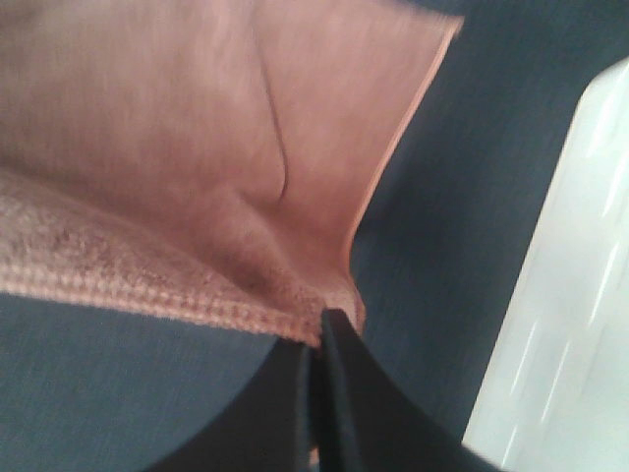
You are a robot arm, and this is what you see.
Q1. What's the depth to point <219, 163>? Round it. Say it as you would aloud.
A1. twenty-nine centimetres

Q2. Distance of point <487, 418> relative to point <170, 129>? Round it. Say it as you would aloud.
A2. twenty-five centimetres

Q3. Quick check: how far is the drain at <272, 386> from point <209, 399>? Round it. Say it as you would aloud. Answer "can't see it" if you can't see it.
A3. can't see it

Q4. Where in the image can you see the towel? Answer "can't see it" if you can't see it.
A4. <177, 148>

